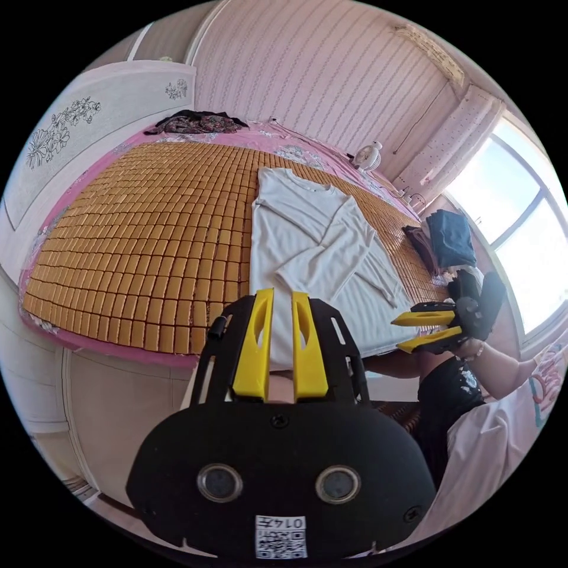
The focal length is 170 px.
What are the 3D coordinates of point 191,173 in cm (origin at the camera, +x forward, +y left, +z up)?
(36.7, 27.1, 33.5)

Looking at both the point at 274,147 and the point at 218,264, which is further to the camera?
the point at 274,147

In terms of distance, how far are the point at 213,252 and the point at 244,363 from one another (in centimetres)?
25.3

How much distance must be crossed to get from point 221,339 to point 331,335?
57 millimetres

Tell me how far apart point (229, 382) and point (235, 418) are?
0.70 inches

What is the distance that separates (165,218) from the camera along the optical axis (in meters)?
0.27

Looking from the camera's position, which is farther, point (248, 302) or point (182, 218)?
point (182, 218)

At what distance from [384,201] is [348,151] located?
111.0cm

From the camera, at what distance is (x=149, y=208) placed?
268 millimetres

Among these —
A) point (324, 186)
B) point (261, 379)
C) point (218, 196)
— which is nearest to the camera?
point (261, 379)

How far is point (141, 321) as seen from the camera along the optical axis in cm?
18.6

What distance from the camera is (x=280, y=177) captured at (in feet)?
1.58

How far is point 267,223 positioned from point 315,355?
0.33 metres

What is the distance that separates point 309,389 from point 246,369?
0.03 meters

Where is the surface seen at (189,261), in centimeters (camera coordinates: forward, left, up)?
(25.1, 16.0, 4.6)

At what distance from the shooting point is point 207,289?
24.1 cm

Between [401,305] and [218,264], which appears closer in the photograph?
[218,264]

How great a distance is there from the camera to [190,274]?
0.793ft

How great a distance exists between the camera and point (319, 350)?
0.08 metres

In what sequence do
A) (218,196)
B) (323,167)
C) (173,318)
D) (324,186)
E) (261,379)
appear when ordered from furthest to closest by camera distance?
(323,167) → (324,186) → (218,196) → (173,318) → (261,379)

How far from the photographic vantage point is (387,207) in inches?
31.27

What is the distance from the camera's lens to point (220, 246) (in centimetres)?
28.5

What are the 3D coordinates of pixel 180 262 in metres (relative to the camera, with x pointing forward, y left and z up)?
(0.244, 0.174, 0.045)
